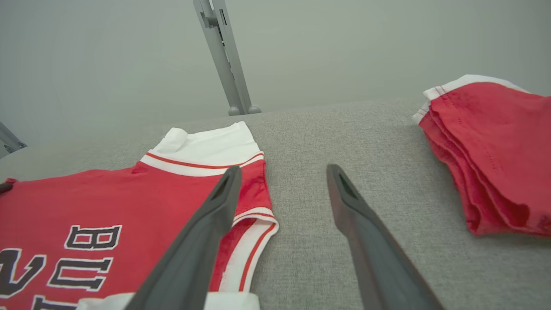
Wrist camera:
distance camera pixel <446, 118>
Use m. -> Seen from the camera, pixel <446, 118> lies at a depth of 0.189 metres.
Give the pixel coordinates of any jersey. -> <107, 197>
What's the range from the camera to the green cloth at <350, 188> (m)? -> I'd need a view that shows the green cloth, and this one doesn't.
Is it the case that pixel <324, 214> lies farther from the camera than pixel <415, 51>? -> no
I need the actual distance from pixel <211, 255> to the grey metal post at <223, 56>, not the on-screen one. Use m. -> The distance from pixel <211, 255> to the grey metal post at <223, 56> is 0.615 metres.
